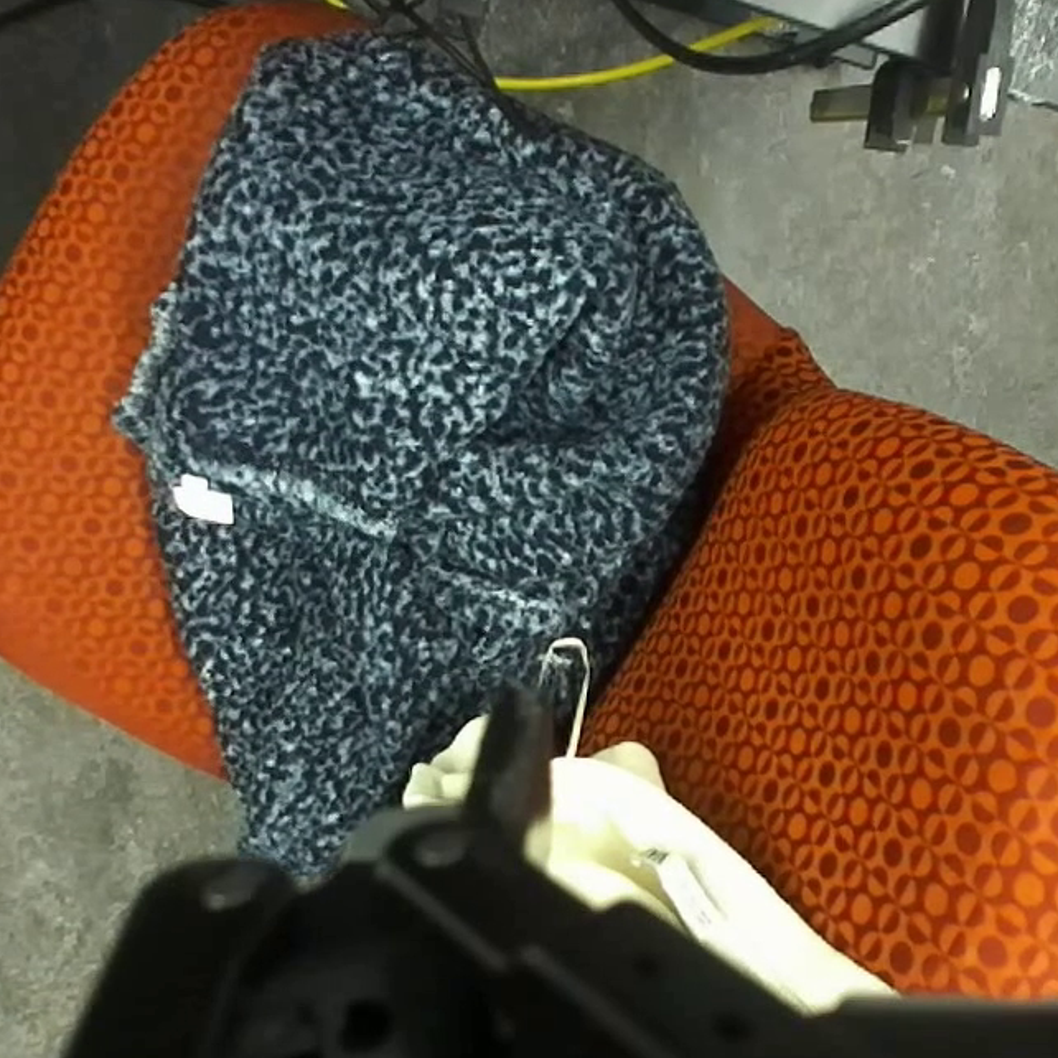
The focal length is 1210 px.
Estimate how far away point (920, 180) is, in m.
1.324
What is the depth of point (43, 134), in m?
1.184
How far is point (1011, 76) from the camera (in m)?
0.575
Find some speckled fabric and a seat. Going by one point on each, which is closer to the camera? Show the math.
Speckled fabric: at (454, 323), depth ≈ 67.4 cm
Seat: at (42, 447), depth ≈ 80.5 cm
Depths: 67.4 < 80.5
Closer: speckled fabric
